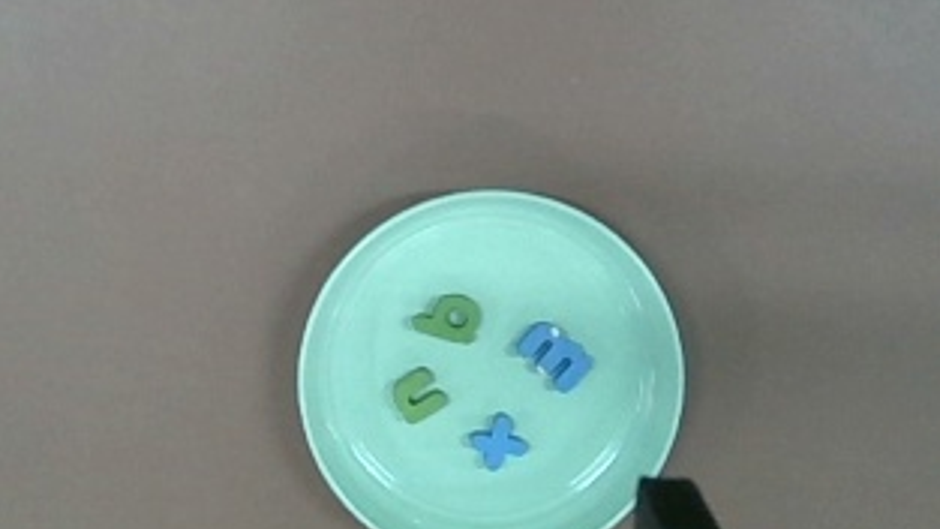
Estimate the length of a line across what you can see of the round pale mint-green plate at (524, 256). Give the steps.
True span ≈ 20.0 cm
Edges: (355, 515), (625, 245)
Apparent span = √((625 − 355)² + (515 − 245)²) = 382 px
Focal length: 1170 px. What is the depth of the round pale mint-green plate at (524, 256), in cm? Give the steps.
Distance from the camera = focal length × true span ÷ apparent span = 1170 × 20.0 ÷ 382 = 61.3 cm
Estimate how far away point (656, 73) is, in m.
0.63
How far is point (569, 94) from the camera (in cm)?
62.8
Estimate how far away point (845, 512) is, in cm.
63.6
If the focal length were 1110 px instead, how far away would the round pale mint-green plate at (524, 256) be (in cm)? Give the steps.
Distance from the camera = focal length × true span ÷ apparent span = 1110 × 20.0 ÷ 382 = 58.1 cm
